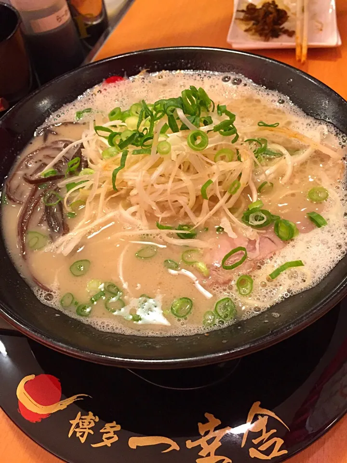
* **the green onion slice on broth seen at (285, 268) longest dimension (centimeters):** 2.0
* **distance from camera to the sliced green onion seen at (119, 169) (centimeters):** 36.1
* **length of the sliced green onion seen at (119, 169) (centimeters):** 2.4
* **lens-to-green onion slice on broth seen at (285, 268) distance (centimeters):** 33.9
